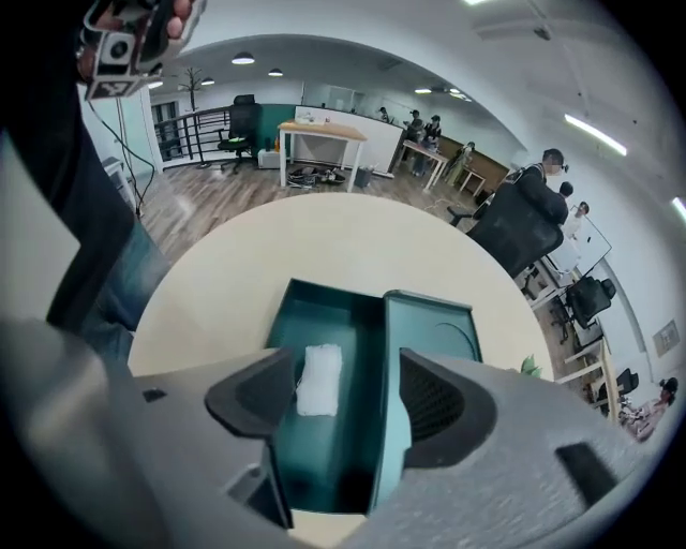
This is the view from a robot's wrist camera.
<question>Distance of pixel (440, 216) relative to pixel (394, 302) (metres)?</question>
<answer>~2.96 metres</answer>
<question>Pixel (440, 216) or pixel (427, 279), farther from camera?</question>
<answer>Probably pixel (440, 216).</answer>
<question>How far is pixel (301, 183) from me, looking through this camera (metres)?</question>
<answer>It's about 2.05 metres away.</answer>
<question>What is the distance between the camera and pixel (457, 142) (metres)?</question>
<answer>It's roughly 4.04 metres from the lens.</answer>
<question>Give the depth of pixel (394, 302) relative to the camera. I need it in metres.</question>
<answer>Its depth is about 0.19 metres.</answer>
